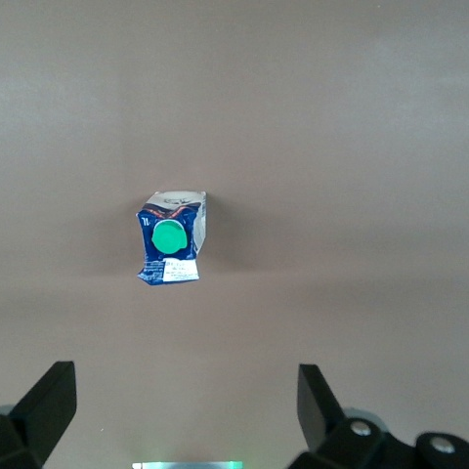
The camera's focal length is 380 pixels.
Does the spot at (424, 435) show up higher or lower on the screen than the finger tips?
Lower

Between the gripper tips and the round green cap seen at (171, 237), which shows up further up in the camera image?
The round green cap seen at (171, 237)

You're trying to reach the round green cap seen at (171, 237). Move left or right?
Left

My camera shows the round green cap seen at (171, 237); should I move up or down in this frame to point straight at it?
Up

